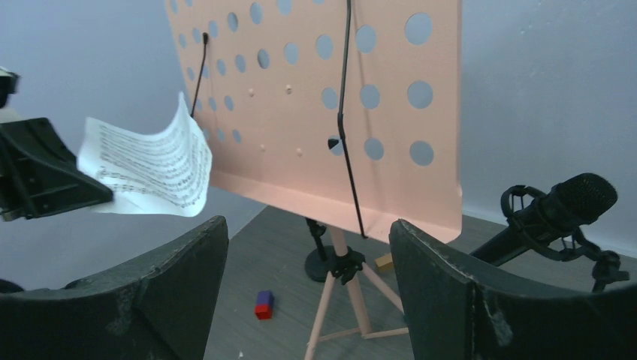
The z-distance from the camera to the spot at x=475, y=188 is 837 millimetres.
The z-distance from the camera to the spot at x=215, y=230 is 129 millimetres.
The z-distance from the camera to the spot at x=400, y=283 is 130 millimetres.
